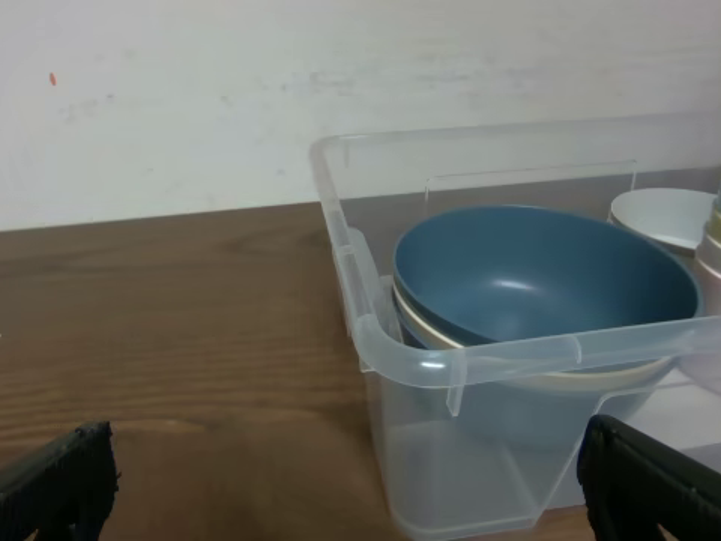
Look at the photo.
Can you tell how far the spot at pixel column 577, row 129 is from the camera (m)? 0.418
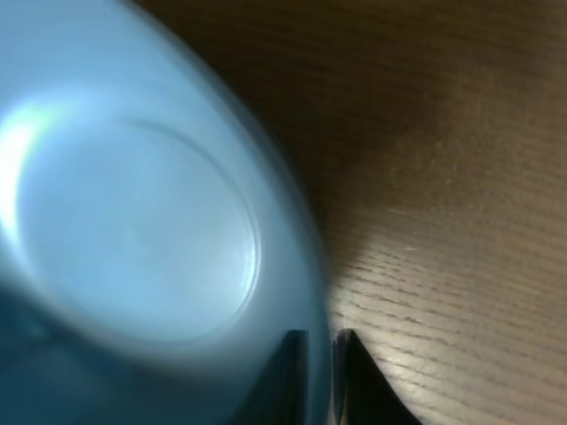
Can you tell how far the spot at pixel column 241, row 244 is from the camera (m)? 0.138
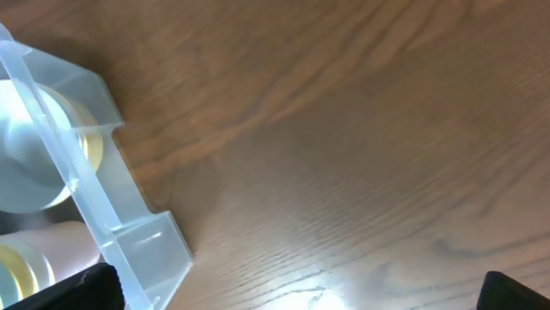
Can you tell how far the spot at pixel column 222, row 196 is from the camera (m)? 0.393
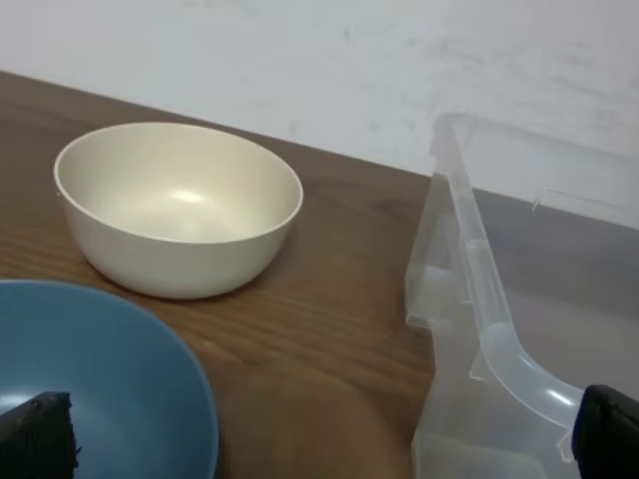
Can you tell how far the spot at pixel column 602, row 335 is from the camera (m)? 0.423
